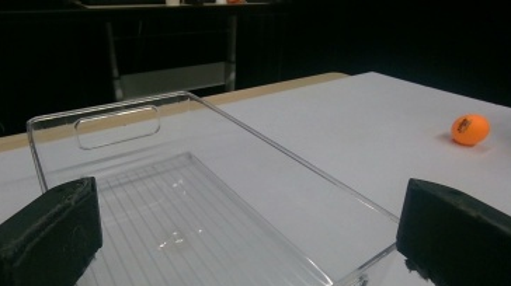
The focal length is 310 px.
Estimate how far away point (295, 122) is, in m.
0.475
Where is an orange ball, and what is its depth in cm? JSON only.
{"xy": [470, 128], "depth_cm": 39.1}
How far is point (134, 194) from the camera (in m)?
0.304
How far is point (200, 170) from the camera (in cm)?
34.5
